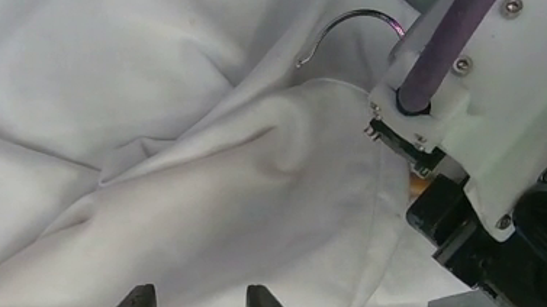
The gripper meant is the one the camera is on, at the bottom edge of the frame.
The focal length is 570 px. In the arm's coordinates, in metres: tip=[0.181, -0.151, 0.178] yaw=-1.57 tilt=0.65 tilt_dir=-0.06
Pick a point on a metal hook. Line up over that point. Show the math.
Metal hook: pixel (388, 19)
Going straight down, the gripper lands at: (185, 192)
Offset right in the picture ≈ 0.101 m
Offset up in the picture ≈ 0.089 m
Picture right, in the arm's axes = (cos(yaw), sin(yaw)) = (cos(-1.57), sin(-1.57)) = (0.001, -1.000)
Picture up, in the arm's axes = (-sin(yaw), cos(yaw)) = (1.000, 0.001)
Move = offset right × picture right + offset up × picture up = 0.101 × (0.001, -1.000) + 0.089 × (1.000, 0.001) = (0.089, -0.101) m
Target = tip + move = (0.181, -0.151) + (0.089, -0.101) = (0.270, -0.252) m
Length of the move = √(0.089² + (-0.101)²) = 0.135 m
Already lined up (within 0.02 m)? 0.135 ≥ 0.02, so no
